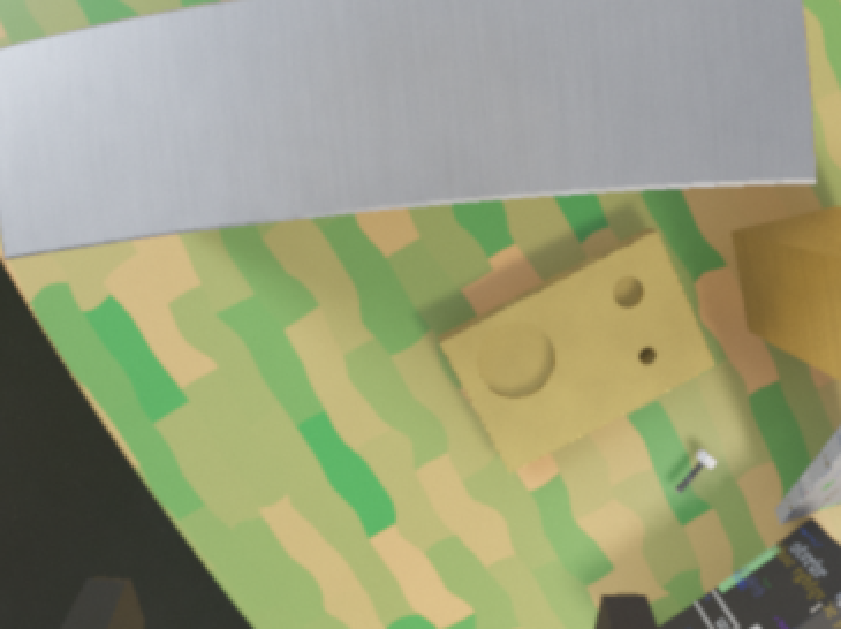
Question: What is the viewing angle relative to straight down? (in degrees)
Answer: ~11°.

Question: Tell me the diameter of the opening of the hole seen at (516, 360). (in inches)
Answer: ~1.2 inches.

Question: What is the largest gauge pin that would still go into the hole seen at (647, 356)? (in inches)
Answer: ~0.3 inches.

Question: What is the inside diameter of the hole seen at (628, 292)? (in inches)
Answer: ~0.5 inches.

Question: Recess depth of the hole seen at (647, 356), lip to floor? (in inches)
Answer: ~0.4 inches.

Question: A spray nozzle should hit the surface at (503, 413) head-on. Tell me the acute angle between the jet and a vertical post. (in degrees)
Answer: ~0°.

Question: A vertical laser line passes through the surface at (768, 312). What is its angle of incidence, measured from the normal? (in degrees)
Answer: ~90°.

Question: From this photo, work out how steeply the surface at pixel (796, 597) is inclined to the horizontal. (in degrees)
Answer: ~90°.

